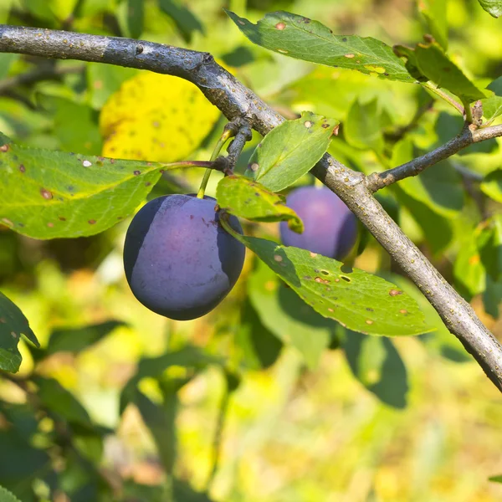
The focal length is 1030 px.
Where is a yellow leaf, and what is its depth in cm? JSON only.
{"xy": [156, 119], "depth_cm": 38.6}
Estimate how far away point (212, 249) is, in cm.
27.0
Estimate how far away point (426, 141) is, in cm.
39.9
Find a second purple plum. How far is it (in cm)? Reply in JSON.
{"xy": [320, 222], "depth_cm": 40.2}
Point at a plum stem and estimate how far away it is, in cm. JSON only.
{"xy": [212, 159], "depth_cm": 27.4}
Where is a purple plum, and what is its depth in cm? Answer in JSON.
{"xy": [181, 257], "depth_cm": 27.1}
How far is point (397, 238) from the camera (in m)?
0.27
